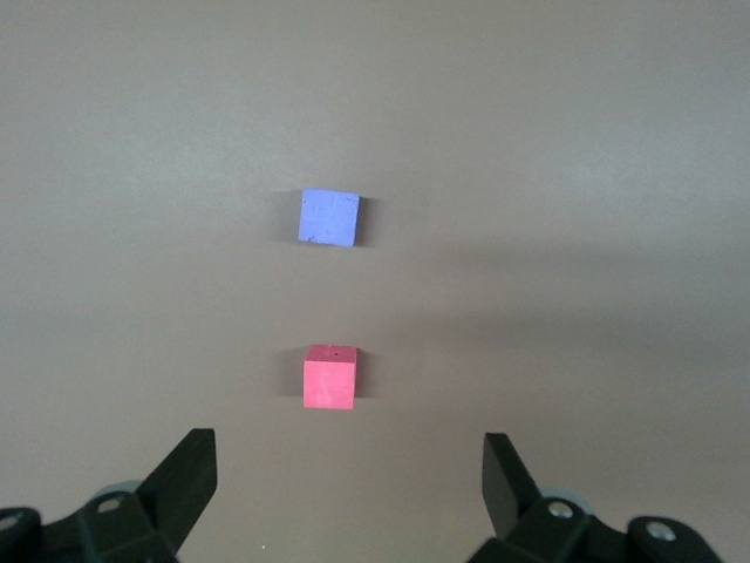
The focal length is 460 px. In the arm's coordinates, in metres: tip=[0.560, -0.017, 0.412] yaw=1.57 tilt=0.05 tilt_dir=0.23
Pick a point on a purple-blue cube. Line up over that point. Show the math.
Purple-blue cube: at (329, 211)
Going straight down, the gripper lands at: (367, 291)
Offset right in the picture ≈ -0.038 m
Offset up in the picture ≈ 0.098 m
Picture right, in the arm's axes = (cos(yaw), sin(yaw)) = (cos(1.57), sin(1.57)) = (0.001, 1.000)
Picture up, in the arm's axes = (-sin(yaw), cos(yaw)) = (-1.000, 0.001)
Move = offset right × picture right + offset up × picture up = -0.038 × (0.001, 1.000) + 0.098 × (-1.000, 0.001) = (-0.098, -0.038) m
New position = tip + move = (0.560, -0.017) + (-0.098, -0.038) = (0.462, -0.055) m
Length of the move = √((-0.098)² + (-0.038)²) = 0.105 m
Lined up already (within 0.02 m)? 0.105 ≥ 0.02, so no
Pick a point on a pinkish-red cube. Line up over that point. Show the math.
Pinkish-red cube: at (329, 364)
Going straight down, the gripper lands at: (367, 291)
Offset right in the picture ≈ -0.046 m
Offset up in the picture ≈ -0.078 m
Picture right, in the arm's axes = (cos(yaw), sin(yaw)) = (cos(1.57), sin(1.57)) = (0.001, 1.000)
Picture up, in the arm's axes = (-sin(yaw), cos(yaw)) = (-1.000, 0.001)
Move = offset right × picture right + offset up × picture up = -0.046 × (0.001, 1.000) + (-0.078) × (-1.000, 0.001) = (0.078, -0.046) m
New position = tip + move = (0.560, -0.017) + (0.078, -0.046) = (0.638, -0.063) m
Length of the move = √(0.078² + (-0.046)²) = 0.091 m
Lined up already (within 0.02 m)? 0.091 ≥ 0.02, so no
